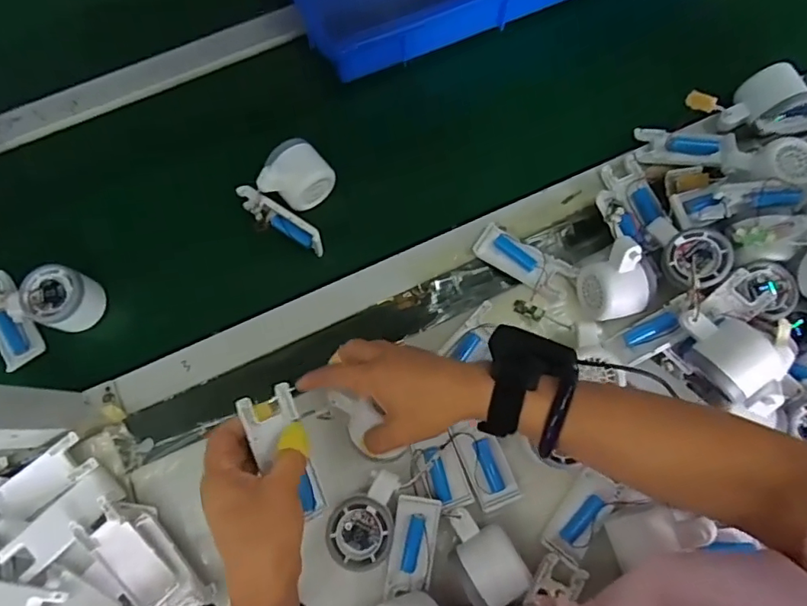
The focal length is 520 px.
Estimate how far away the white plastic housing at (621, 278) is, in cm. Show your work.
Endpoints: (584, 314), (648, 262)
Physical size ≈ 7.9 cm
Size in the image = sqrt((648 - 584)^2 + (314 - 262)^2) = 82 px
Distance from the camera = focal length * physical size / size in the image = 520 * 7.9 / 82 = 50.1 cm
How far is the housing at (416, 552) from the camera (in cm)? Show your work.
Endpoints: (419, 496), (403, 594)
Physical size ≈ 9.0 cm
Size in the image = sqrt((419 - 403)^2 + (594 - 496)^2) = 99 px
Distance from the camera = focal length * physical size / size in the image = 520 * 9.0 / 99 = 47.3 cm
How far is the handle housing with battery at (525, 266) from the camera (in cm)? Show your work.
Endpoints: (473, 245), (566, 296)
Physical size ≈ 11.2 cm
Size in the image = sqrt((566 - 473)^2 + (296 - 245)^2) = 106 px
Distance from the camera = focal length * physical size / size in the image = 520 * 11.2 / 106 = 54.9 cm
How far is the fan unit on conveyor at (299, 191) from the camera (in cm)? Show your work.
Endpoints: (245, 185), (321, 257)
Physical size ≈ 10.9 cm
Size in the image = sqrt((321 - 245)^2 + (257 - 185)^2) = 105 px
Distance from the camera = focal length * physical size / size in the image = 520 * 10.9 / 105 = 54.0 cm
